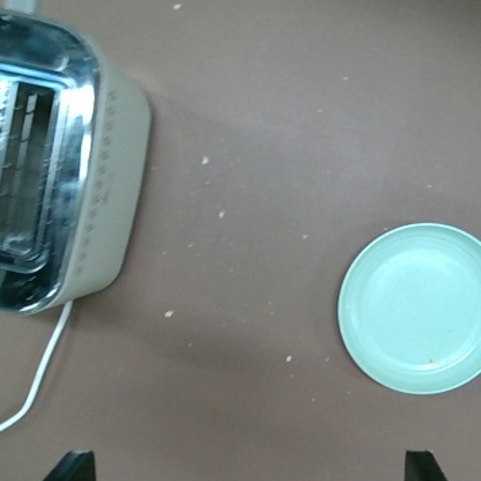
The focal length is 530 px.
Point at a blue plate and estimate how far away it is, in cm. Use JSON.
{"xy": [423, 301], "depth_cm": 61.2}
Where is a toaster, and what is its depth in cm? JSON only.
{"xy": [20, 176], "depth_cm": 45.3}
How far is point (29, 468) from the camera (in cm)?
63.2
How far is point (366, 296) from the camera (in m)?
0.610
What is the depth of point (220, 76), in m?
0.599
